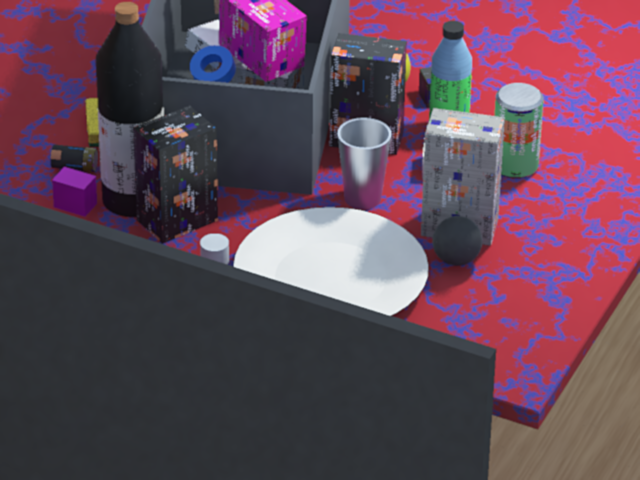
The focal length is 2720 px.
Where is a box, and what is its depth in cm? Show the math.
Pixel: (462, 170)
Opposite edges: (423, 174), (500, 179)
Size in the image = √((500 − 423)² + (179 − 174)²) = 77 px
Actual size ≈ 10.3 cm
Distance from the camera = focal length × actual size ÷ size in the image = 2720 × 10.3 ÷ 77 = 363.8 cm
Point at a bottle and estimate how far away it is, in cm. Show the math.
Pixel: (125, 103)
Opposite edges: (98, 110), (162, 108)
Size in the image = √((162 − 98)² + (110 − 108)²) = 64 px
Actual size ≈ 8.5 cm
Distance from the camera = focal length × actual size ÷ size in the image = 2720 × 8.5 ÷ 64 = 361.2 cm
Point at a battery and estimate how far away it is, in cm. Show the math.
Pixel: (74, 158)
Opposite edges: (51, 155), (97, 160)
Size in the image = √((97 − 51)² + (160 − 155)²) = 46 px
Actual size ≈ 6.5 cm
Distance from the camera = focal length × actual size ÷ size in the image = 2720 × 6.5 ÷ 46 = 384.3 cm
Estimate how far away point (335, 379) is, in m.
3.23
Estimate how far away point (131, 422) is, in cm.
343.8
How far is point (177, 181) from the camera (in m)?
3.63
